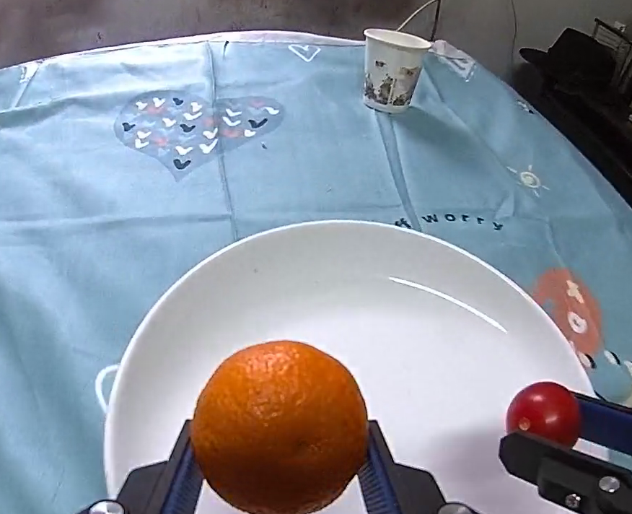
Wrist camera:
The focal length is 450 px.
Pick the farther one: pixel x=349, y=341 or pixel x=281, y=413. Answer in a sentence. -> That would be pixel x=349, y=341.
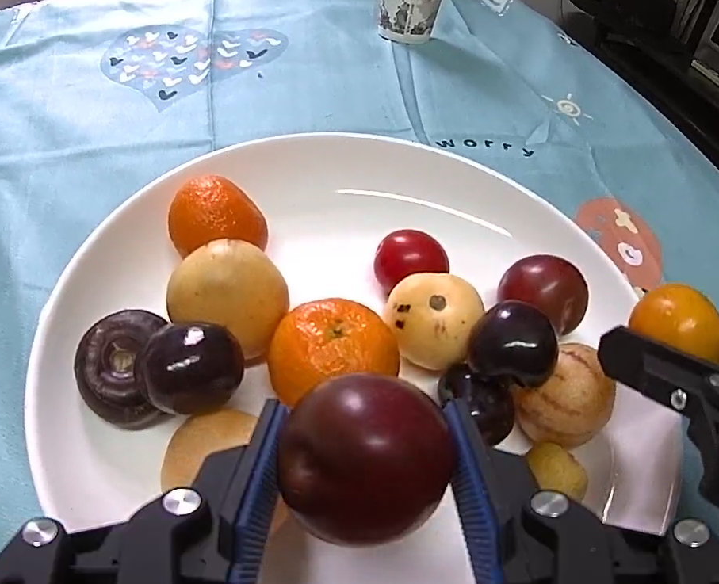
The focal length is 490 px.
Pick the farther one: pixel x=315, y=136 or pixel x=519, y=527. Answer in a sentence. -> That would be pixel x=315, y=136.
